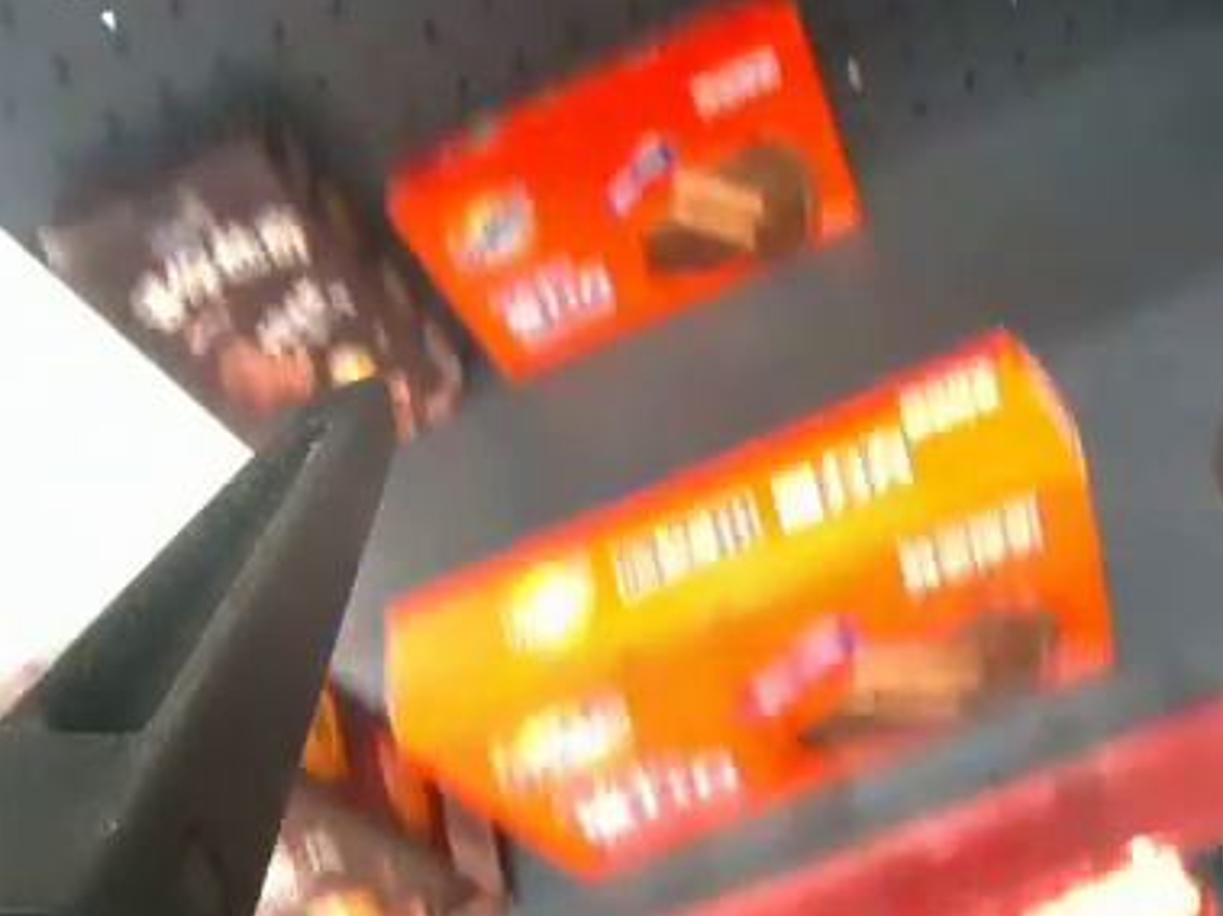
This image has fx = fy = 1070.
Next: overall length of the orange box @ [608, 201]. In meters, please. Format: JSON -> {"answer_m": 0.163}
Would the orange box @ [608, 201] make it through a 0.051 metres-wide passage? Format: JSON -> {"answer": false}
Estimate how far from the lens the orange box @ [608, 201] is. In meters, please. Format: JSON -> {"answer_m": 0.405}
